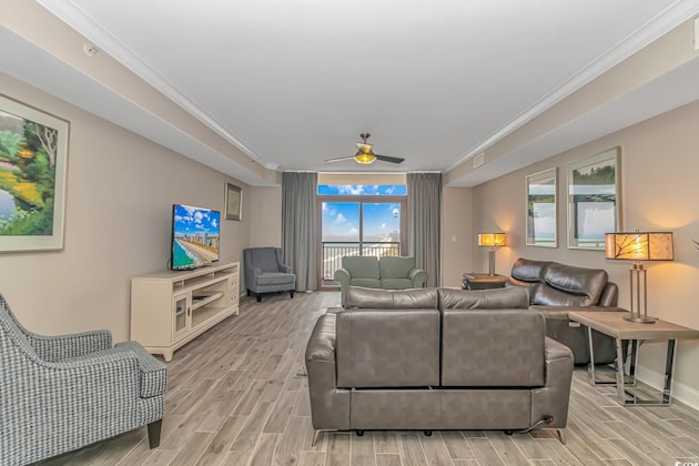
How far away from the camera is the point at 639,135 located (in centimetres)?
315

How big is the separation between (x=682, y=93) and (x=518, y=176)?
9.91 feet

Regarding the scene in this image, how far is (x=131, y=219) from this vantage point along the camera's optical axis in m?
3.50

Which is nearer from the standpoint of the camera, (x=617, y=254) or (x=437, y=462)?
(x=437, y=462)

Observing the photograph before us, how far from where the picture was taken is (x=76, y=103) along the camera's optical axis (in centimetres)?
272

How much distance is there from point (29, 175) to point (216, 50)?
159 cm

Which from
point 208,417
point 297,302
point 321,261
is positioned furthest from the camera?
point 321,261

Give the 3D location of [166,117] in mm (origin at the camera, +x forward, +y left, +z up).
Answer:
(3180, 1706, 1083)

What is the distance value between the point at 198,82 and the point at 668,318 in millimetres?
4498

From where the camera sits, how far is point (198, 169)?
4.97m

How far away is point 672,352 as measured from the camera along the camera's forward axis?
2.56 meters

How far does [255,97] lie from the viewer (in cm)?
336

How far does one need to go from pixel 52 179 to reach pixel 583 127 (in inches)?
179

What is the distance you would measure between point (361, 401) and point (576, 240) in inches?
132

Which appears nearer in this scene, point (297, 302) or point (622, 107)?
point (622, 107)

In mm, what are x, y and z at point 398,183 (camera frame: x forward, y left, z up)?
(7452, -1075, 1077)

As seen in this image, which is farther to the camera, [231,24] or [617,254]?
[617,254]

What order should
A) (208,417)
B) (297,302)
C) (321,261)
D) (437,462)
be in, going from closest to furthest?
(437,462) < (208,417) < (297,302) < (321,261)

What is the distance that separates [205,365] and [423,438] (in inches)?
86.0

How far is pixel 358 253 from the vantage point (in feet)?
25.5

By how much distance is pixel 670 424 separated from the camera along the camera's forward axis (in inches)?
91.7

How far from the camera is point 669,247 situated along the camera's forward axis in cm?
261

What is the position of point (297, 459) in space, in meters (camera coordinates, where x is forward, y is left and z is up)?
(1.96, 0.30, -1.30)
